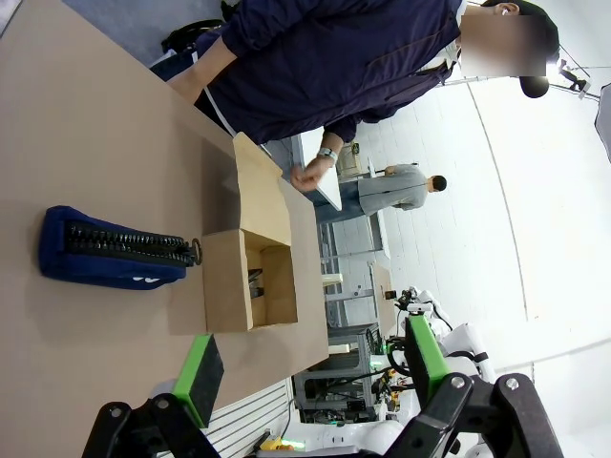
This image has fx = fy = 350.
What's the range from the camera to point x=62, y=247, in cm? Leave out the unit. 28.0
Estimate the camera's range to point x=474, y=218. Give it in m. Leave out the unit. 4.042
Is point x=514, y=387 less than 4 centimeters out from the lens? Nope
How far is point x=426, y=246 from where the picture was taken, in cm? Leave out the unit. 423.0
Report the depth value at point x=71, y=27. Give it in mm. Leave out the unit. 349
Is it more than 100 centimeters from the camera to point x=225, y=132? Nope
